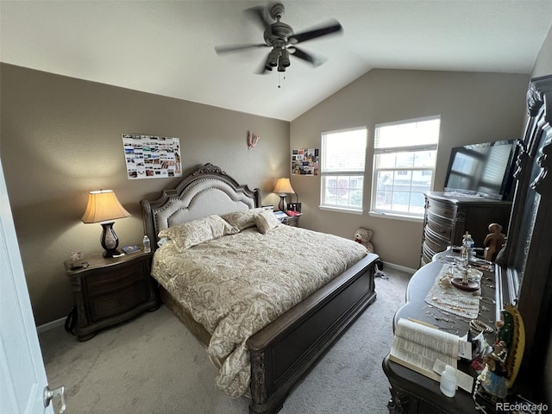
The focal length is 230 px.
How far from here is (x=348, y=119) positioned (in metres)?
3.89

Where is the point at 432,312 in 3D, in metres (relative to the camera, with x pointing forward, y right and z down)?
(1.21, 0.82, 0.55)

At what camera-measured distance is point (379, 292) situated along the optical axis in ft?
9.80

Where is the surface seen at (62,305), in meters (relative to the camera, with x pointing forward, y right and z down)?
(2.52, -2.34, 1.08)

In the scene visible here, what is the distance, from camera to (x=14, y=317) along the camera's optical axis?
0.63 metres

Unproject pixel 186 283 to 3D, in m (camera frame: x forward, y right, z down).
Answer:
(2.04, -0.79, 0.68)

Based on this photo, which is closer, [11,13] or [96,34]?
[11,13]

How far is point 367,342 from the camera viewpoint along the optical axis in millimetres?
2168

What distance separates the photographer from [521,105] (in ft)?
8.09

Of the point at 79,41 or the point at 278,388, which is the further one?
the point at 79,41

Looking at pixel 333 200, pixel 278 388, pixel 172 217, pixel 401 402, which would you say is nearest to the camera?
pixel 401 402

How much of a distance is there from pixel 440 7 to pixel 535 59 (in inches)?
47.1

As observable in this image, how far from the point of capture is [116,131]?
2701mm

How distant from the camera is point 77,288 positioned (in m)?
2.20

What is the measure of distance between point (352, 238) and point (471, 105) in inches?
96.6

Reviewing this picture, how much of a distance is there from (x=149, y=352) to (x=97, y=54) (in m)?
2.84

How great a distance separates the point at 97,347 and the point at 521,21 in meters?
4.33

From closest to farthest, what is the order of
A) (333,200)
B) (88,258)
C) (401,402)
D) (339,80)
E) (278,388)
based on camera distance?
(401,402) → (278,388) → (88,258) → (339,80) → (333,200)

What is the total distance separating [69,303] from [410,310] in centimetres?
332

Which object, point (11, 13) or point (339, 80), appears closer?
point (11, 13)

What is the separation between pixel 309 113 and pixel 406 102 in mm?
1705

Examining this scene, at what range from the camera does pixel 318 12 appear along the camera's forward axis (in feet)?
6.72

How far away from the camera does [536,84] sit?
0.86 meters
